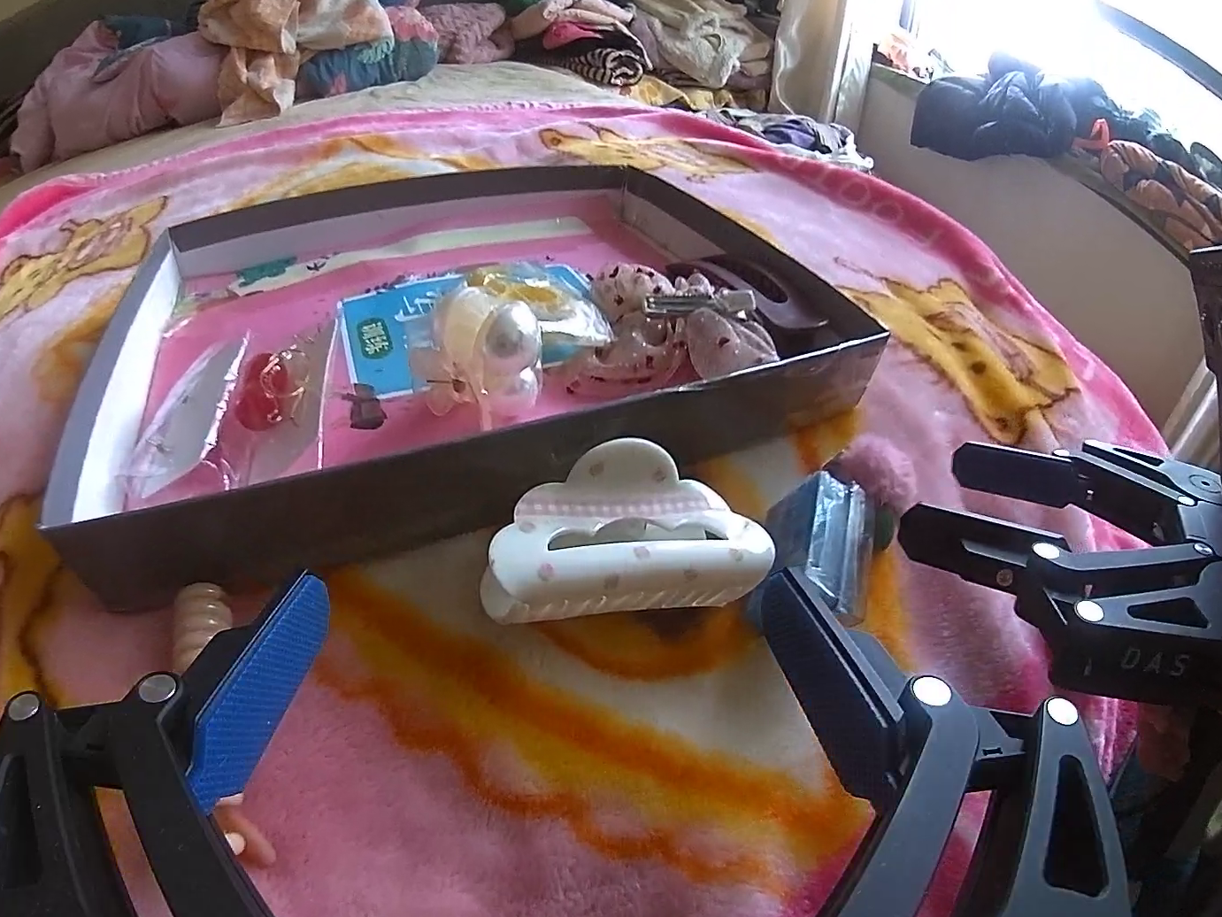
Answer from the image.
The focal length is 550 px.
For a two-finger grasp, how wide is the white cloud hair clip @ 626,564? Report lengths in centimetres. 4.4 cm
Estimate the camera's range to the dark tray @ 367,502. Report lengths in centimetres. 13.0 cm
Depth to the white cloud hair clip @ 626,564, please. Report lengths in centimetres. 12.5 cm
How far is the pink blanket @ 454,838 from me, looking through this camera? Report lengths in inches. 3.8 in
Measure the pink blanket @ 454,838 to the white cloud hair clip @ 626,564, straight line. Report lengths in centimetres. 7.8 cm
